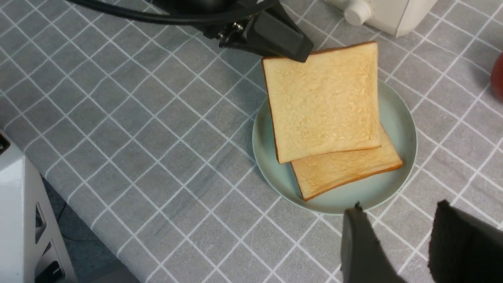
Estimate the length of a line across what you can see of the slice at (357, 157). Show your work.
True size ≈ 11.4 cm
Endpoints: (297, 179), (393, 145)
Apparent size = √((393 - 297)² + (179 - 145)²) = 102 px
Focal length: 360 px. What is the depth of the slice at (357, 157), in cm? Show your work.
Distance from the camera = focal length × true size / apparent size = 360 × 11.4 / 102 = 40.2 cm
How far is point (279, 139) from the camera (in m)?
0.40
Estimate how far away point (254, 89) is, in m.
0.47
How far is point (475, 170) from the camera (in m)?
0.40
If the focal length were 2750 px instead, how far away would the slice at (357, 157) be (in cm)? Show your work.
Distance from the camera = focal length × true size / apparent size = 2750 × 11.4 / 102 = 307.4 cm
